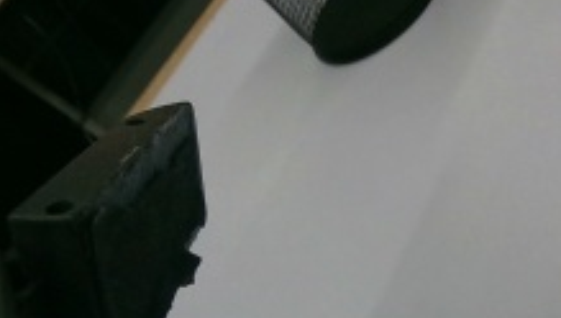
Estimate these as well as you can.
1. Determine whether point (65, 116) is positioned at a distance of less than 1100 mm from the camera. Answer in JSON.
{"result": false}
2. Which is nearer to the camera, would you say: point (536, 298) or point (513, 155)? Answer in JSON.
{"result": "point (536, 298)"}
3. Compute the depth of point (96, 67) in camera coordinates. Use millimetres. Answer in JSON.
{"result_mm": 1804}
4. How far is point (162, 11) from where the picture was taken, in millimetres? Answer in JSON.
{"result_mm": 1857}
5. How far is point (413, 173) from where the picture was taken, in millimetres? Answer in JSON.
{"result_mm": 209}
